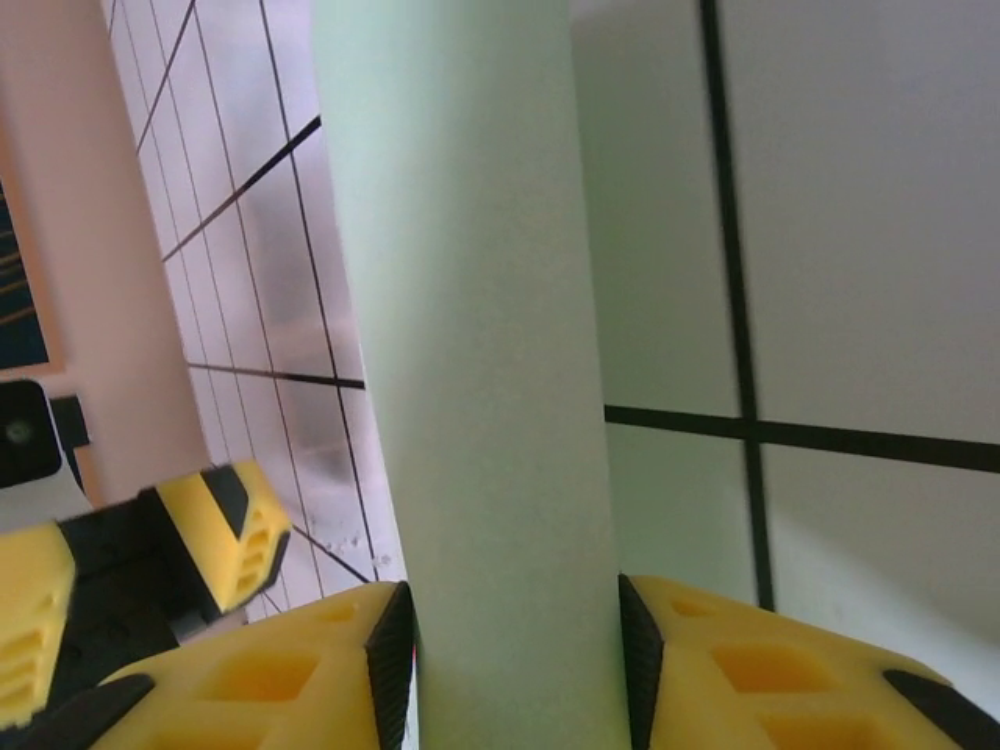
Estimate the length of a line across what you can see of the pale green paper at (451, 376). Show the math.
Physical size: about 3.0 cm
Edges: (367, 384), (597, 363)
Size in the image = sqrt((597 - 367)^2 + (384 - 363)^2) = 231 px
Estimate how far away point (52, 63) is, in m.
0.564
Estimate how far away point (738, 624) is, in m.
0.073
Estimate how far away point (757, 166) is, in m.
0.096
